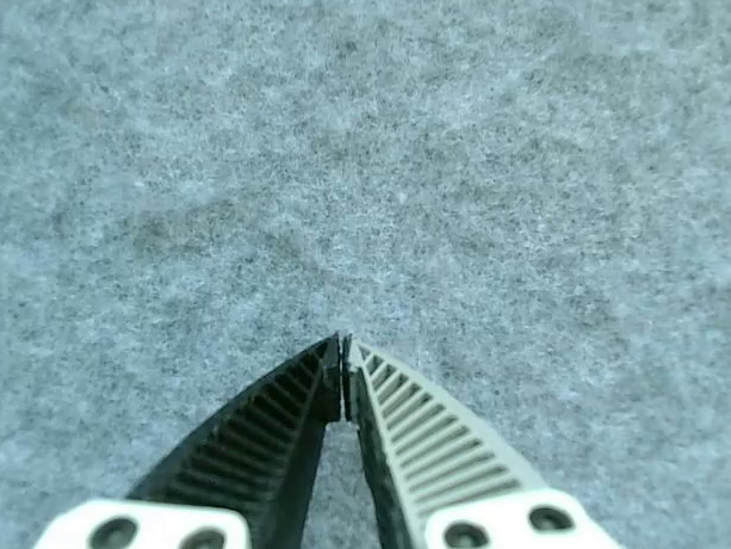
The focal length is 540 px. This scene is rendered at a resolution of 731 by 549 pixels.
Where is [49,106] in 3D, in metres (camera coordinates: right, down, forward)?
(-0.078, -0.041, 0.134)

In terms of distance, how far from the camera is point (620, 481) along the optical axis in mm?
129

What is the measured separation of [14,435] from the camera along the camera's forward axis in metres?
0.130

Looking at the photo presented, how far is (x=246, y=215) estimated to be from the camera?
0.436 ft

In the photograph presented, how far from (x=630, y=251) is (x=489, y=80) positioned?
5.5 centimetres

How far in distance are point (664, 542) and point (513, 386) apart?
2.05 inches

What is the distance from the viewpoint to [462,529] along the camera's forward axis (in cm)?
7.0

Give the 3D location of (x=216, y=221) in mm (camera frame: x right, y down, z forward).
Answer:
(-37, -13, 133)

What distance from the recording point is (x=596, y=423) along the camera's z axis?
13.0cm

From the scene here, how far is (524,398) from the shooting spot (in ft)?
0.428

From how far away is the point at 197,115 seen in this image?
134 mm

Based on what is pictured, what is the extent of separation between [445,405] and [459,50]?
0.088 meters

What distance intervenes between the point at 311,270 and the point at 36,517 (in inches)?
3.47

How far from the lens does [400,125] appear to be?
134 mm

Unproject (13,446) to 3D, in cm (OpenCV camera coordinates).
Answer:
(-8.4, 4.1, 13.0)

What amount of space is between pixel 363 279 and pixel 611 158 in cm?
6.8

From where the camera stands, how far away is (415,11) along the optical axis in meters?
0.135

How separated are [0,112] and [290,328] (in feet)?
0.294
